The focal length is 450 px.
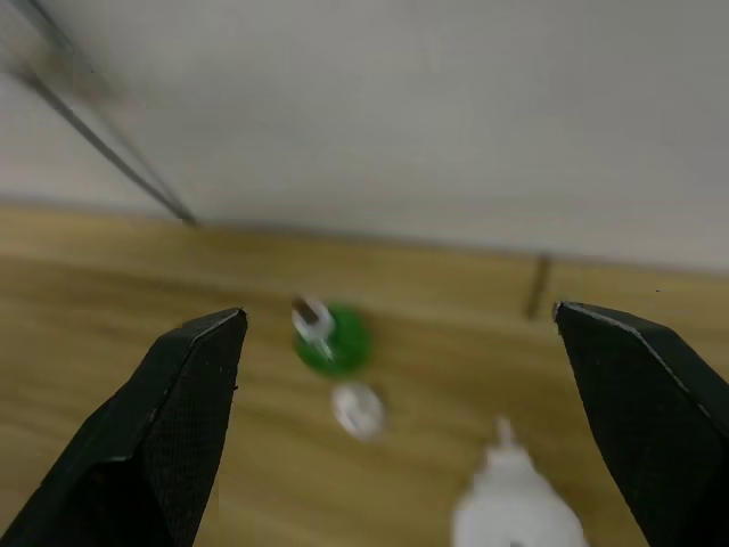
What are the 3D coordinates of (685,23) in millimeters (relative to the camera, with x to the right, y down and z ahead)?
(112, -88, 153)

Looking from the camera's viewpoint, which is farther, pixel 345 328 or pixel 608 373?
pixel 345 328

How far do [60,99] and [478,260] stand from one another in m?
0.31

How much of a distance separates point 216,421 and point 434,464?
0.659 ft

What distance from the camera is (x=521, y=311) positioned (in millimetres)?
288

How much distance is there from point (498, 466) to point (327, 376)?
0.403 ft

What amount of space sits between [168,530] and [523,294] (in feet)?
0.88

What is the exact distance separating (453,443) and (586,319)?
18.9 centimetres

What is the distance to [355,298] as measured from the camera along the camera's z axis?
32.4cm

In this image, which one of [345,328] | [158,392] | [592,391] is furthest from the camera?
[345,328]

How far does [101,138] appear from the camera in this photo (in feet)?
1.07

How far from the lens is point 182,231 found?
1.334 feet

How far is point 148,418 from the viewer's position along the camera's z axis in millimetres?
60

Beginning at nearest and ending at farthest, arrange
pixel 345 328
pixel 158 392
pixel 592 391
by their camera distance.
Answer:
pixel 158 392, pixel 592 391, pixel 345 328

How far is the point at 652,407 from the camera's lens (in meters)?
0.07

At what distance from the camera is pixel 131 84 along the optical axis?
0.27m

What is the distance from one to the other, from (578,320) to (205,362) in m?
0.07

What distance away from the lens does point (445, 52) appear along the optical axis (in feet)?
0.62

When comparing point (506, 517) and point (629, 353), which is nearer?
point (629, 353)

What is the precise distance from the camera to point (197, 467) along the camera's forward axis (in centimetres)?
7.2

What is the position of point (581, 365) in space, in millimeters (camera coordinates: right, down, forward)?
(45, 19, 92)

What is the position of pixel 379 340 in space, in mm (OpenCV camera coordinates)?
(11, 44, 302)

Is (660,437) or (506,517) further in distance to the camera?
(506,517)
